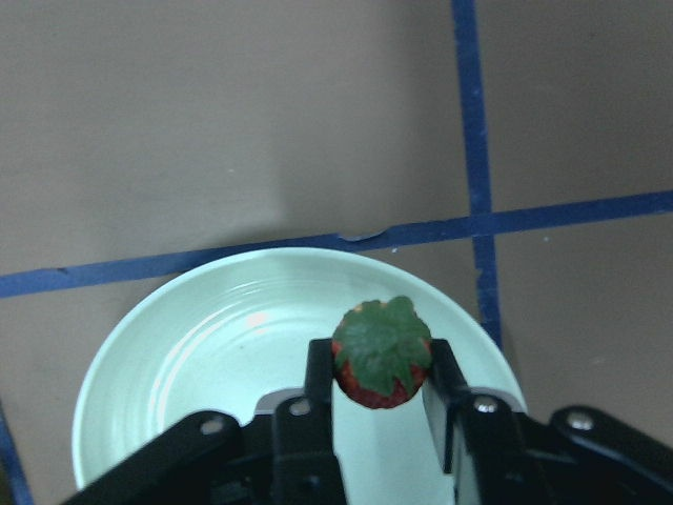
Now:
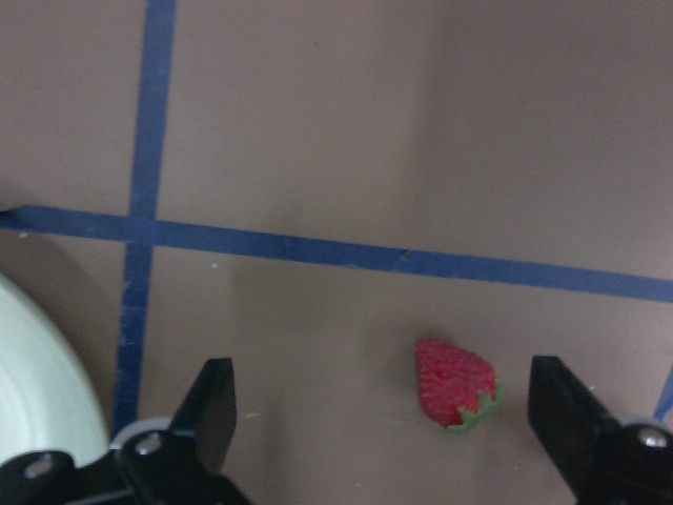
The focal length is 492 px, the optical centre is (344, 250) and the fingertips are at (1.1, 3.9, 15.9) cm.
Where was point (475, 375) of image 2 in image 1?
out of view
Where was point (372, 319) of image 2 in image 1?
out of view
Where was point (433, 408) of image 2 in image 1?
out of view
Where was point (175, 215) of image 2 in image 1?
[507, 205]
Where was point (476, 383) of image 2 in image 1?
out of view
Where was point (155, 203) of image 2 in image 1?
[489, 199]
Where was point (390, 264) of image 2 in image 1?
out of view
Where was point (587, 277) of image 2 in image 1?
out of view
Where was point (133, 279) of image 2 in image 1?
[482, 266]
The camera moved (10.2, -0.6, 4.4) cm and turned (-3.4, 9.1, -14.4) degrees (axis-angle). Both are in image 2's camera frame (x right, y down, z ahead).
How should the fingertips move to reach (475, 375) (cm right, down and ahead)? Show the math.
Match in image 1: out of view, so can't triangulate
Depth ≈ 18.5 cm
Right of the camera = (x - centre x) × depth / focal length = (475 - 344) × 18.5 / 492 = 4.9 cm
Down from the camera = (y - centre y) × depth / focal length = (375 - 250) × 18.5 / 492 = 4.7 cm
Offset = (right, down, depth) - fingertips = (4.9, 4.7, 18.5) - (1.1, 3.9, 15.9) = (3.8, 0.8, 2.6) cm
Between the fingers? no
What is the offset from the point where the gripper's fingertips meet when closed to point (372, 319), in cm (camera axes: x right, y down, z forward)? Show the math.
Match in image 1: out of view, so can't triangulate
Depth ≈ 19.8 cm
Right of the camera = (x - centre x) × depth / focal length = (372 - 344) × 19.8 / 492 = 1.1 cm
Down from the camera = (y - centre y) × depth / focal length = (319 - 250) × 19.8 / 492 = 2.8 cm
Offset = (right, down, depth) - fingertips = (1.1, 2.8, 19.8) - (1.1, 3.9, 15.9) = (0.0, -1.1, 3.9) cm
Between the fingers? no
